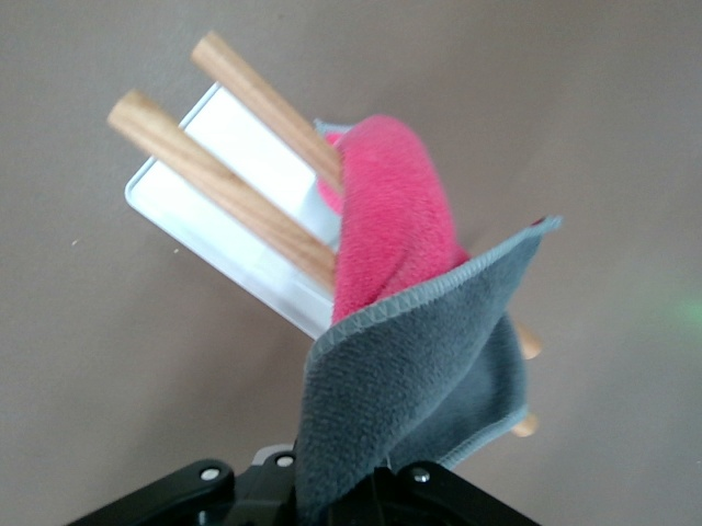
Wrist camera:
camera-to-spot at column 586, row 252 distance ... 38.7 centimetres.
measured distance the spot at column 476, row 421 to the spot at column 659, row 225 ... 35.7 centimetres.
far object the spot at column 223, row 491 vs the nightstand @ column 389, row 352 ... No nightstand in this image.
